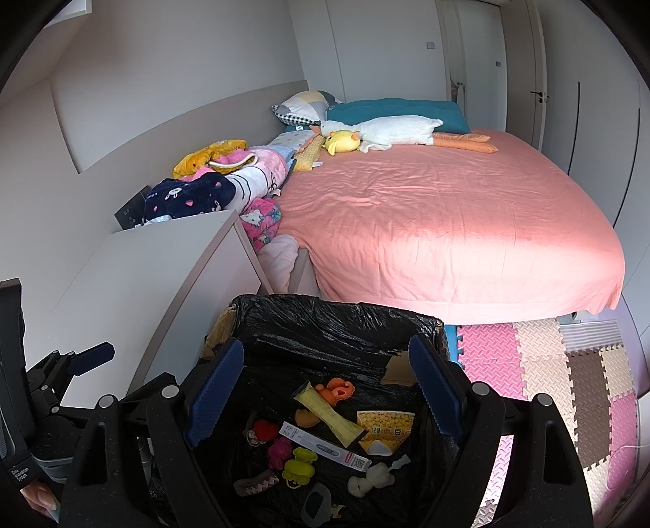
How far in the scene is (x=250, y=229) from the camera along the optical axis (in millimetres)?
705

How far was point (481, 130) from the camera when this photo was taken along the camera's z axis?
1.405 metres

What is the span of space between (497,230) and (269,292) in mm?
725

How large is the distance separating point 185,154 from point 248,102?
68.3cm

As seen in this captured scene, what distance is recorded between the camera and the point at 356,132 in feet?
4.209

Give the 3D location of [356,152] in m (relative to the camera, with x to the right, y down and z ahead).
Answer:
(0.167, -0.682, 1.269)

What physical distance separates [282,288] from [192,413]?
621 mm

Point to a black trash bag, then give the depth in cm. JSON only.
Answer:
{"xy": [325, 321], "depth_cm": 34.3}

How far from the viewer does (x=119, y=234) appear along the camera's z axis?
49.2 cm

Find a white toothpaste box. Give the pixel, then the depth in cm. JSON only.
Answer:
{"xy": [325, 447], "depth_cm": 34.7}

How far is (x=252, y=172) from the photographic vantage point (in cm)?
81.2

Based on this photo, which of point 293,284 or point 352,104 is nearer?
point 293,284

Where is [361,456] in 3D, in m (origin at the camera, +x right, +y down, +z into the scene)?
(0.058, 0.300, 0.328)

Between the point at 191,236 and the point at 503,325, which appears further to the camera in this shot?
the point at 503,325

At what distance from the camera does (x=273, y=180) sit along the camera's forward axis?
92.3 centimetres

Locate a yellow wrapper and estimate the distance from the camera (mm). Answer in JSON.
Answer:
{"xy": [329, 414], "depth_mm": 374}

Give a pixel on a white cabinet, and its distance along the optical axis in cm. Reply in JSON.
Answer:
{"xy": [154, 268], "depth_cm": 32.9}

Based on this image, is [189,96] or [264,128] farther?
[264,128]

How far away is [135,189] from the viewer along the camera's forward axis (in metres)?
0.594

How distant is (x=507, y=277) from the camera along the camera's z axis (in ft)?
2.268

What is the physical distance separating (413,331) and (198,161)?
2.655 ft
